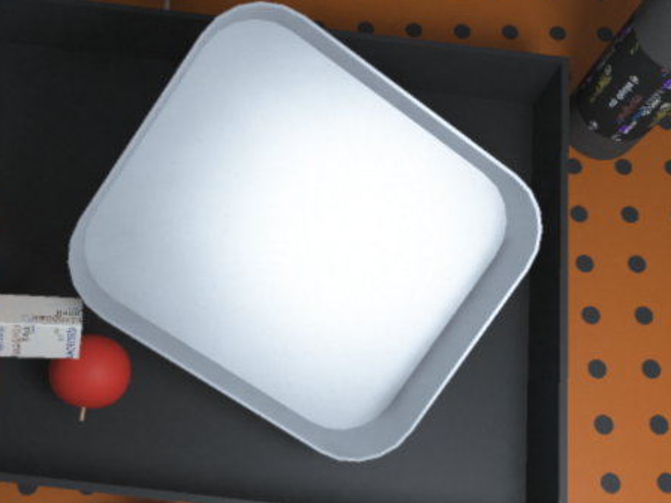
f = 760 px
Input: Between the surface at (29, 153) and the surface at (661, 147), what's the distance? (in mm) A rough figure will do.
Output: Close to 588mm.
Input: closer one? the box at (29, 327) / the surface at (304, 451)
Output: The box at (29, 327) is closer.
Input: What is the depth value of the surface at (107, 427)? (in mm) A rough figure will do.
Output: The depth is 605mm.
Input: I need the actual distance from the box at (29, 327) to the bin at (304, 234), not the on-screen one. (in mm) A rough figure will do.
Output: roughly 215mm
